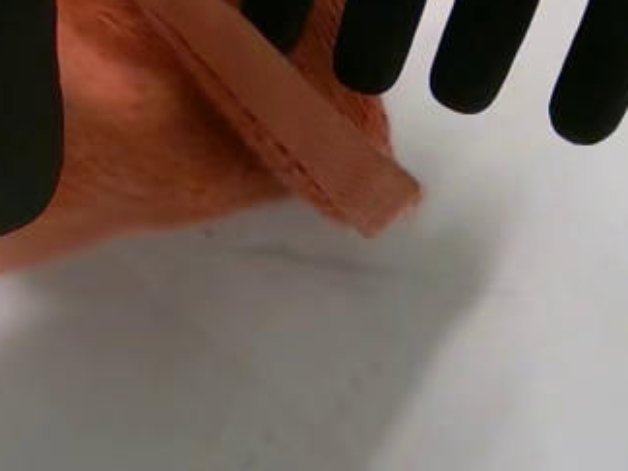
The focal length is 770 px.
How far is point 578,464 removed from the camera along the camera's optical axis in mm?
188

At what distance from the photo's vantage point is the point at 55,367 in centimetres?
15.2

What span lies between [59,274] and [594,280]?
153 mm

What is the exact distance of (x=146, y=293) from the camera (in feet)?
0.552

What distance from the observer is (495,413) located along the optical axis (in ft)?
0.613

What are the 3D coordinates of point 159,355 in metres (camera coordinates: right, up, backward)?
(-0.032, -0.025, -0.161)

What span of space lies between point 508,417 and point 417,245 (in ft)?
0.168

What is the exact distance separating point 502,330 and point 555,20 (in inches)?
7.25

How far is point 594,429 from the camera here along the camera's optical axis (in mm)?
196

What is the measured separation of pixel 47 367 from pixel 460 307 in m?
0.105

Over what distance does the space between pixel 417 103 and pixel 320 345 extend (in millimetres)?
106

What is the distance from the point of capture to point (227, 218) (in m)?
0.190

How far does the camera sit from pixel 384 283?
198 mm

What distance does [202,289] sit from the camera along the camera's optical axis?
0.174 meters

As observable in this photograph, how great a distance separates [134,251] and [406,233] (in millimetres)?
77

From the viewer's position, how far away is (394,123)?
241mm

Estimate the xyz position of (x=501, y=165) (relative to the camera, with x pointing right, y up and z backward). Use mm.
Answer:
(60, 23, -247)

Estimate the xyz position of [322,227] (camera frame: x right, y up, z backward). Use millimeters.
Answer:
(2, 2, -201)
